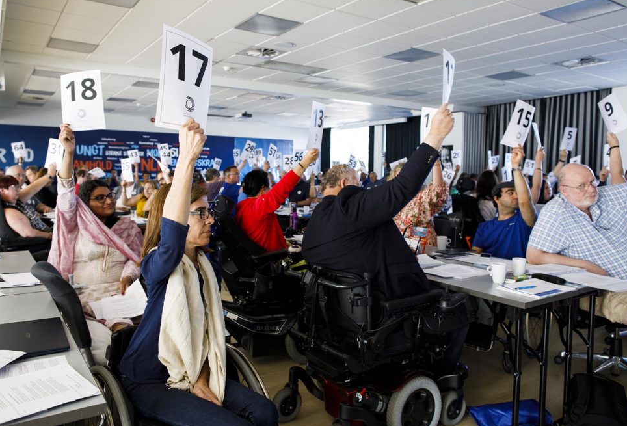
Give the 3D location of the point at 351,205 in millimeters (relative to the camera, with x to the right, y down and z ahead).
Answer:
(171, -32, 2161)

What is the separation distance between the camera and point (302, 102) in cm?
1202

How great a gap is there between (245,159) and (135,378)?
729cm

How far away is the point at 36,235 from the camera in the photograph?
14.2ft

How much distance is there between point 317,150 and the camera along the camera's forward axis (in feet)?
10.5

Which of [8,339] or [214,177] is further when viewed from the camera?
[214,177]

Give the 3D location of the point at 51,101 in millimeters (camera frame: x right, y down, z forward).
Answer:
(-6680, -2832, 12208)

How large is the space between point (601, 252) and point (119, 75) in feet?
25.7

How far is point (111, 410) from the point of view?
1555 millimetres

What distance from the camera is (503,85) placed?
972 cm

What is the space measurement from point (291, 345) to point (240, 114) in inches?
475

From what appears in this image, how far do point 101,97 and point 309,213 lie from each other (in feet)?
14.1

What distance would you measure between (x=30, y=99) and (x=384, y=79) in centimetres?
859

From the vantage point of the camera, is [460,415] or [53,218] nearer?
[460,415]

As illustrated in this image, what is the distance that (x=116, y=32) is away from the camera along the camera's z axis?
20.0 ft

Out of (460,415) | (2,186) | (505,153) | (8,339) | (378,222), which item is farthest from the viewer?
(505,153)

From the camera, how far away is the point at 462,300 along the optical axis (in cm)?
221

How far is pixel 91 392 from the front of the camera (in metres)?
1.14

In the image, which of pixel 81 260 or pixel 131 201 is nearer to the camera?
pixel 81 260

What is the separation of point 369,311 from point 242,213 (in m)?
1.54

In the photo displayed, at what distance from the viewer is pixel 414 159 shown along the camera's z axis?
204 cm

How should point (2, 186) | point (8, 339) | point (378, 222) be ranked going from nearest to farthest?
point (8, 339) → point (378, 222) → point (2, 186)

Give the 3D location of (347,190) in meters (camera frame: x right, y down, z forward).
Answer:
(0.16, -0.10, 2.24)
